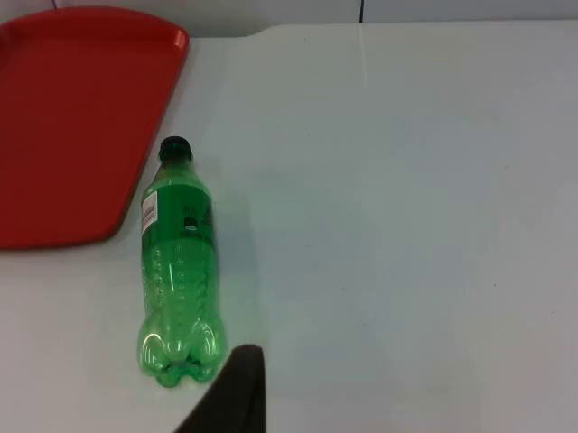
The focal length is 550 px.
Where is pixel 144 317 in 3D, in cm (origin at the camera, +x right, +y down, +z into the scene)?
(-11.4, 6.9, 44.2)

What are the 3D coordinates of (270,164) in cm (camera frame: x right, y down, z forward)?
(-1.8, -6.8, 55.4)

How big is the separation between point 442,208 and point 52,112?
42.8 centimetres

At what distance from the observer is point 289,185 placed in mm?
535

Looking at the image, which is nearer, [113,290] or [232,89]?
[113,290]

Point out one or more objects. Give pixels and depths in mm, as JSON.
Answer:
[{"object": "tray", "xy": [73, 118], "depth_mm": 602}]

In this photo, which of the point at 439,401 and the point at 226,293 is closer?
the point at 439,401

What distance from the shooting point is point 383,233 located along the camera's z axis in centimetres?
49.3

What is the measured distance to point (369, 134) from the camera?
0.580m

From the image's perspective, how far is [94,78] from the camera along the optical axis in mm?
649

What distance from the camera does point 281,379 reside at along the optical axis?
0.406 meters

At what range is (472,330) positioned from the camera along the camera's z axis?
0.428 m

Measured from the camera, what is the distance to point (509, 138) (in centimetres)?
57.1

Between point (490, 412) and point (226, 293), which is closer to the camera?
point (490, 412)

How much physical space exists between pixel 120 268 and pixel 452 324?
279mm

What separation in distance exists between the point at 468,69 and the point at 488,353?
370mm

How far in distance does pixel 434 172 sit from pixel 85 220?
335 millimetres

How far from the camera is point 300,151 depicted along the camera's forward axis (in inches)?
22.27
